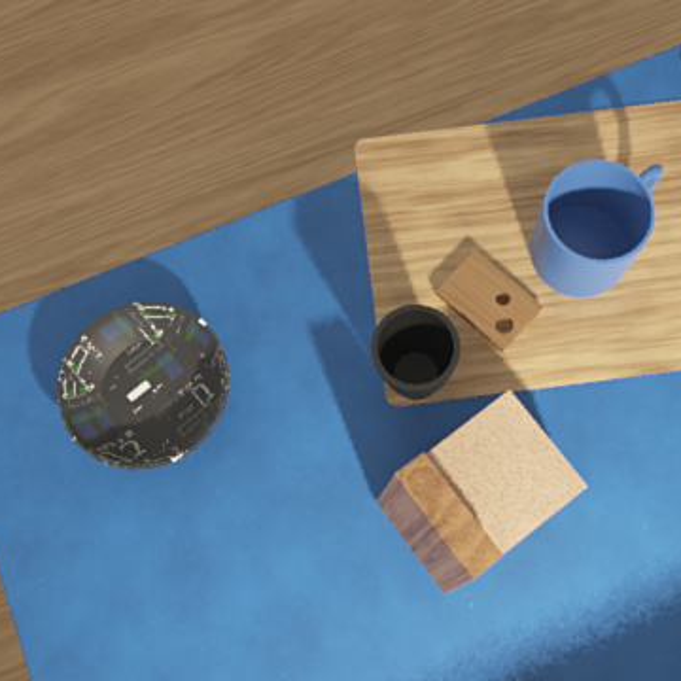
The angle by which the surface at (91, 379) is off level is 47°.
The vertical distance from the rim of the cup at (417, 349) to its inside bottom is 9 cm.
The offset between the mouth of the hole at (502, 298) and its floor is 1 cm.
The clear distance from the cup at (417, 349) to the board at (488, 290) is 4 cm.
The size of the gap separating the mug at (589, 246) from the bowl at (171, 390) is 27 cm.
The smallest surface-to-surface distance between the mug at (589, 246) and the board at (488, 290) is 2 cm.
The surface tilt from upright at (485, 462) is 90°.
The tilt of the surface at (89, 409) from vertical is 42°.
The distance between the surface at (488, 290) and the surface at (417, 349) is 8 cm.
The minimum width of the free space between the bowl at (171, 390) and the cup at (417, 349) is 12 cm.
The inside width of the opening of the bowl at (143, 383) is 13 cm.
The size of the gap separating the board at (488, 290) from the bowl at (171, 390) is 18 cm.
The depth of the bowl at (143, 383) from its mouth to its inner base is 3 cm.
